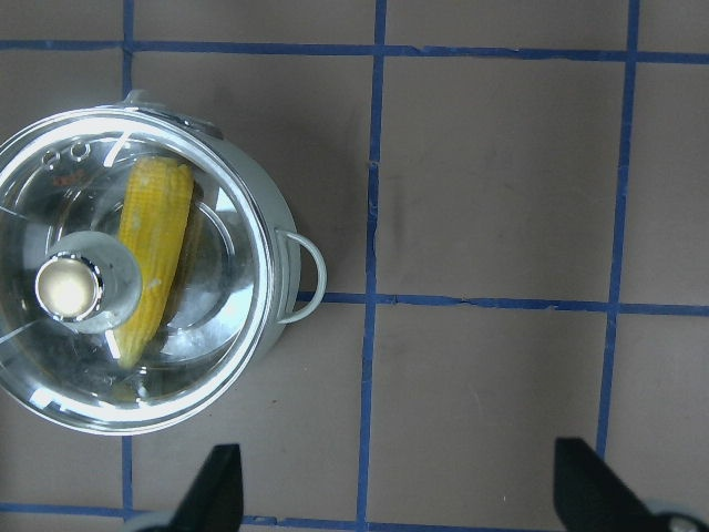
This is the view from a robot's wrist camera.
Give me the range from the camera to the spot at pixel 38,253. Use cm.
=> Maybe 42.4 cm.
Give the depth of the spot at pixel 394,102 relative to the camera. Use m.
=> It's 0.488 m away.
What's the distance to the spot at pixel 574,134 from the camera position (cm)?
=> About 48.5 cm from the camera.
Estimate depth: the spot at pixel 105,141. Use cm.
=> The depth is 39.7 cm.
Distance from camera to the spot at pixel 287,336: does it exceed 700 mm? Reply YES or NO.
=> NO
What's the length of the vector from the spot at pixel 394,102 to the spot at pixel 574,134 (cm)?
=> roughly 17.3 cm
